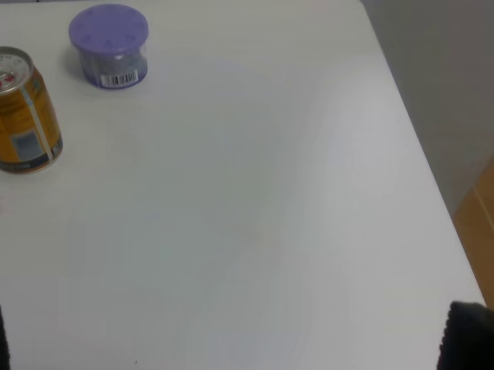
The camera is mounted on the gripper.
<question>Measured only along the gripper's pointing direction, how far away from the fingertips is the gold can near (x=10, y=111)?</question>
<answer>approx. 31.5 cm</answer>
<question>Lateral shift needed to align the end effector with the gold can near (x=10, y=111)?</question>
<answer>16.4 cm left</answer>
